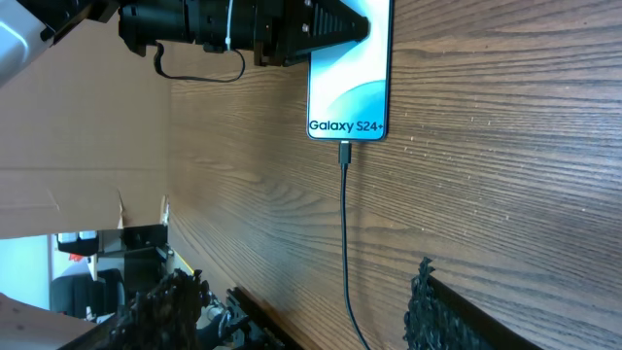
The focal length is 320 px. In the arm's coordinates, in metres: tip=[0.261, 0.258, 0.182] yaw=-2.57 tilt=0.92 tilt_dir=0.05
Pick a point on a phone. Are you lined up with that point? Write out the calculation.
Phone: at (351, 64)
Spot straight below the gripper: (513, 220)
Gap right in the image: about -0.135 m
Gap up in the image: about 0.136 m
Image right, in the arm's axes = (cos(yaw), sin(yaw)) = (cos(-2.57), sin(-2.57)) = (-0.841, -0.541)
Image up, in the arm's axes = (-sin(yaw), cos(yaw)) = (0.541, -0.841)
Move = gap right * image right + gap up * image up = -0.135 * (-0.841, -0.541) + 0.136 * (0.541, -0.841) = (0.187, -0.041) m
New position = tip + move = (0.261, 0.258) + (0.187, -0.041) = (0.448, 0.217) m
Length of the move = sqrt(0.187^2 + (-0.041)^2) = 0.191 m
Lined up (within 0.02 m)? 0.191 >= 0.02, so no
